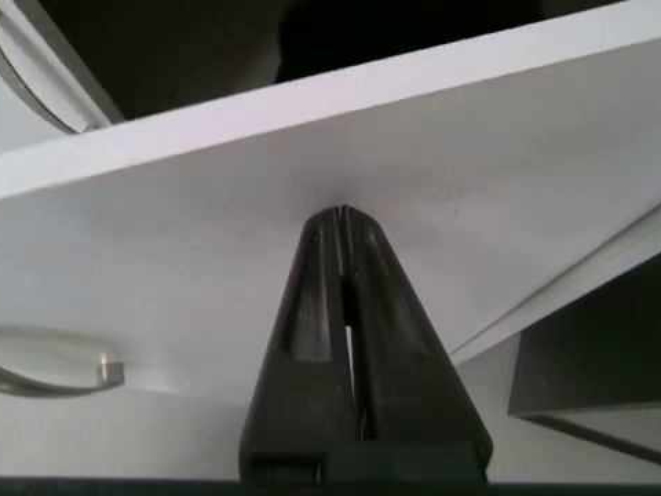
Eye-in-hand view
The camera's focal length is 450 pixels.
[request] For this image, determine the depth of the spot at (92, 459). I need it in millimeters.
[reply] roughly 900 millimeters
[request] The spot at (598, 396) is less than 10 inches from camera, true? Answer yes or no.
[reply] no
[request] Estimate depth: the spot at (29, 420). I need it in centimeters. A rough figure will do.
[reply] roughly 94 centimeters
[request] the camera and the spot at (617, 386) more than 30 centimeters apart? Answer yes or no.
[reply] yes
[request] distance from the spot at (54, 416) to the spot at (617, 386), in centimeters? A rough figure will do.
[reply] roughly 103 centimeters
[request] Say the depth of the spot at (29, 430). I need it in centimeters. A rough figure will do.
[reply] roughly 93 centimeters
